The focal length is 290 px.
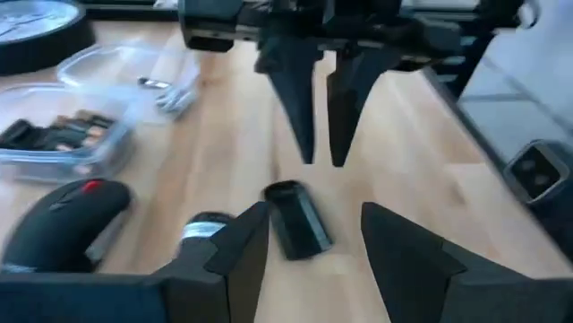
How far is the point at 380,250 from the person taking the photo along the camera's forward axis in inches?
3.49

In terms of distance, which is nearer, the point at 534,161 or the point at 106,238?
the point at 106,238

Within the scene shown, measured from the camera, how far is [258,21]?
0.549 feet

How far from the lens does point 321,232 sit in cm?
23.7

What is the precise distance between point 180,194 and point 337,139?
0.16m

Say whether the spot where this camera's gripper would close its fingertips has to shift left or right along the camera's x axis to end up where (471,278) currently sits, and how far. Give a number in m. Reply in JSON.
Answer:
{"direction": "right", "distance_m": 0.026}

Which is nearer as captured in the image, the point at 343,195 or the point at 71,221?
the point at 71,221

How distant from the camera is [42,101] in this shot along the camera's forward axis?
0.36m

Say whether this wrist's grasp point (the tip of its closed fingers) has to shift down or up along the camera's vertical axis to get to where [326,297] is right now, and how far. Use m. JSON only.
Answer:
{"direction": "down", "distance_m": 0.079}

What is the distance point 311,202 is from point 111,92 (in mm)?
243

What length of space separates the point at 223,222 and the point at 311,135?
0.328 feet

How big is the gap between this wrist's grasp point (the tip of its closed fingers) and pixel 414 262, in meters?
0.04

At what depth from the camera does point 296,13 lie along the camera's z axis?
0.17m

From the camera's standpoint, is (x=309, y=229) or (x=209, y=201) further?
(x=209, y=201)

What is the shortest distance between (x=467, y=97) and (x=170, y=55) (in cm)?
181.7

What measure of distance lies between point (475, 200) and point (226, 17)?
27.7 cm

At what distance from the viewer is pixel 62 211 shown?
20.8 centimetres

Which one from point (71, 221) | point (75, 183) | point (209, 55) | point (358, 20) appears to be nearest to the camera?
point (358, 20)

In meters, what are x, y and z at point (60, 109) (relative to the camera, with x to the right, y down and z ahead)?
(-0.275, -0.065, 0.346)

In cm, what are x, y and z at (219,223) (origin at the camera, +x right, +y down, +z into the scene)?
(-5.4, 4.7, 22.7)

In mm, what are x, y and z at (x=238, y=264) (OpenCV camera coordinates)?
(-11, 22, 64)

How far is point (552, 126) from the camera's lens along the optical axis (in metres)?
1.56

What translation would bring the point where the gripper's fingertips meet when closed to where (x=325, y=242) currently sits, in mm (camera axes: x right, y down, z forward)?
(20, 44, 124)

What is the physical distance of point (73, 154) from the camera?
245 mm

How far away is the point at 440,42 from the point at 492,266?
174 mm

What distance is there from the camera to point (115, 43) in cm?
47.7

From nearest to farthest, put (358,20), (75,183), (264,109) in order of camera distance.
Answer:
(358,20)
(75,183)
(264,109)
